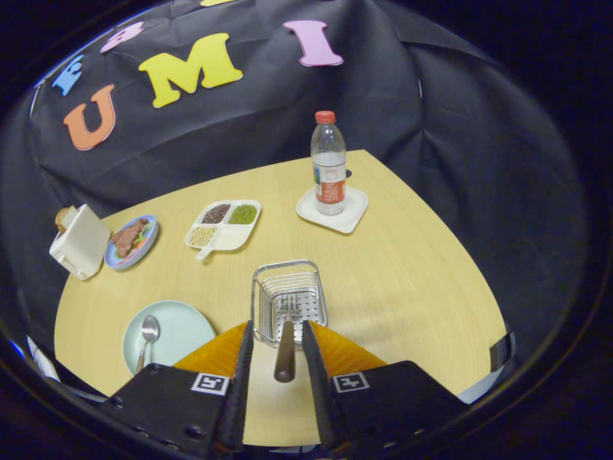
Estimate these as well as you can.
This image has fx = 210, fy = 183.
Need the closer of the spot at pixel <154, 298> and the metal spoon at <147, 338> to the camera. the metal spoon at <147, 338>
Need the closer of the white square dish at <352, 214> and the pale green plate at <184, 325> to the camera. the pale green plate
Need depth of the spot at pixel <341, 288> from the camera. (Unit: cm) 30.0 cm
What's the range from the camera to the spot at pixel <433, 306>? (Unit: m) 0.247 m
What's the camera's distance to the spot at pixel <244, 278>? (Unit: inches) 13.0 in
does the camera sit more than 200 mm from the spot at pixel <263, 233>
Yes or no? yes
